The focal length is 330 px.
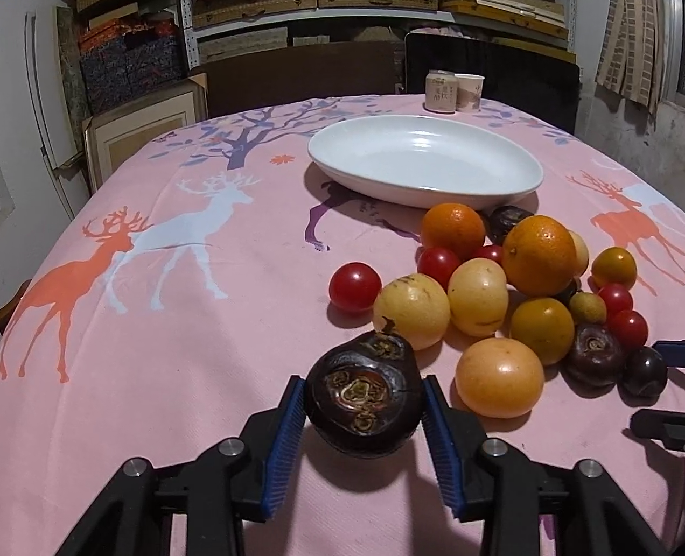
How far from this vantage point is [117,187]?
40.0cm

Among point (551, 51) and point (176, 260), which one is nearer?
point (176, 260)

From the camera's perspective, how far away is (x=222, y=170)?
1.294 ft

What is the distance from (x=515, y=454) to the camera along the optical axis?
0.066 meters

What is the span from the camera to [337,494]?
115mm

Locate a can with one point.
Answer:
(441, 90)

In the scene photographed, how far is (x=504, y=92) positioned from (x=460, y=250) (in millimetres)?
1551

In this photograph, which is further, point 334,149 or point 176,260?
point 334,149

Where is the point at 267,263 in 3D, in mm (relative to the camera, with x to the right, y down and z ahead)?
(-55, -11, 240)

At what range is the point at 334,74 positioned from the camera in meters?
1.257

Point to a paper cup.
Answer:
[469, 92]

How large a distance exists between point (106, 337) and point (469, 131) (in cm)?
47.0

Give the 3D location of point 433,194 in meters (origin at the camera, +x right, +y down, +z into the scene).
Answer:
(0.069, -0.065, 0.242)

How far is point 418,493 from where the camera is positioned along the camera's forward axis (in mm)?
112

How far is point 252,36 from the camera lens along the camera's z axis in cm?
113.8

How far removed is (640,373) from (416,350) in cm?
13.3

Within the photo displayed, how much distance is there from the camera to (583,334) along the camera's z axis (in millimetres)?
148

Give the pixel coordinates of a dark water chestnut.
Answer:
[364, 404]

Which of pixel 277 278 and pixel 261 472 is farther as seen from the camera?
pixel 277 278

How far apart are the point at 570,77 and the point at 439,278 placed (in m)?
1.868

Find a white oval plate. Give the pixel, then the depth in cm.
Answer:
(424, 159), 36.9 cm
